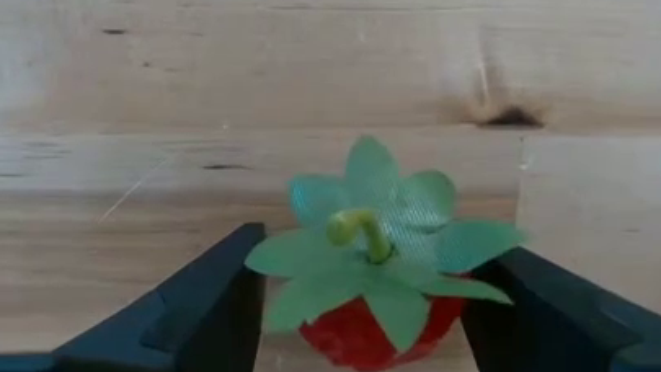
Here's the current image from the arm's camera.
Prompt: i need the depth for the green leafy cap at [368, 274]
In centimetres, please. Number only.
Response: 8.6

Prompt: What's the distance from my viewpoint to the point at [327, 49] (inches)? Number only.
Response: 4.2

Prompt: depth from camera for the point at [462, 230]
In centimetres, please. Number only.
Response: 9.3

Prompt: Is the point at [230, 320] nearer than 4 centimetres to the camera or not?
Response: nope

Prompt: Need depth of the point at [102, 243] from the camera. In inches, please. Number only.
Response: 4.6

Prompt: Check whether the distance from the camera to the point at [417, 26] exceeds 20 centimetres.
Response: nope

